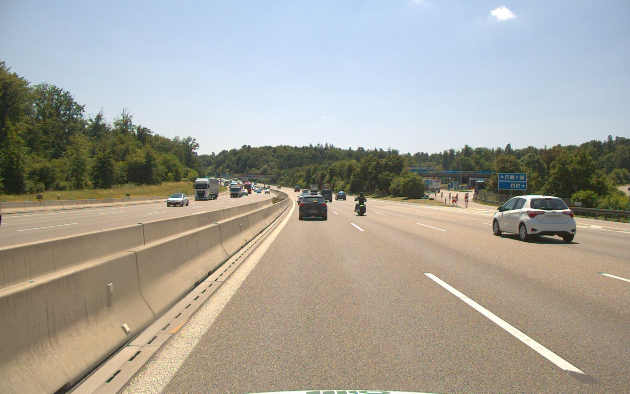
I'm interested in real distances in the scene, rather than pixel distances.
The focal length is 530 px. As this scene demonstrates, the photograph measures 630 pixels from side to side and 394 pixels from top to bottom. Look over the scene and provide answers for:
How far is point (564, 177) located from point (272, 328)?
207ft

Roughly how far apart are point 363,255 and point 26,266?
8041 mm

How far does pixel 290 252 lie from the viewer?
1381 centimetres

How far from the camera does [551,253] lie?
13812mm

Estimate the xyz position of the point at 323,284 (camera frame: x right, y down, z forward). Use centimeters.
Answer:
(5, 148, 909)

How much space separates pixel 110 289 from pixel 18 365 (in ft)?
5.39

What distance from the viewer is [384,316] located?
673 cm

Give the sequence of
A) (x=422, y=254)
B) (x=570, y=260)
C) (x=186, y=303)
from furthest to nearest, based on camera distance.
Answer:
(x=422, y=254), (x=570, y=260), (x=186, y=303)

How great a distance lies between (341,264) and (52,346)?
7881 millimetres

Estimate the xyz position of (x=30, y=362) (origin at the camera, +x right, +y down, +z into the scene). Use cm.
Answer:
(-208, 115, 380)

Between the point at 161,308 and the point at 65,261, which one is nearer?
the point at 161,308

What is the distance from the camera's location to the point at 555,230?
52.5 ft

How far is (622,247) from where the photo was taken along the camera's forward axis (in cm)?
1542

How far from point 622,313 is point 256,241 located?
11654mm

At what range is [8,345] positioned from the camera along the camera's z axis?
3.55 metres

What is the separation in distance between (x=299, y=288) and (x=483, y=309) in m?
2.95

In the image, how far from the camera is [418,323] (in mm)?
6375

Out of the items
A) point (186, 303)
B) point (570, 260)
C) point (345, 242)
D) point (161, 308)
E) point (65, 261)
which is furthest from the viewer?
point (345, 242)

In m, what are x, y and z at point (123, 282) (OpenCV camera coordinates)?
(-2.15, 0.92, 5.81)

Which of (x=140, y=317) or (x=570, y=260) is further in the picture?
(x=570, y=260)

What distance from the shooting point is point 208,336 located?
5.66 metres

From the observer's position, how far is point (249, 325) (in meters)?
6.09

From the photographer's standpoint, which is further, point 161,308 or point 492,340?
point 161,308
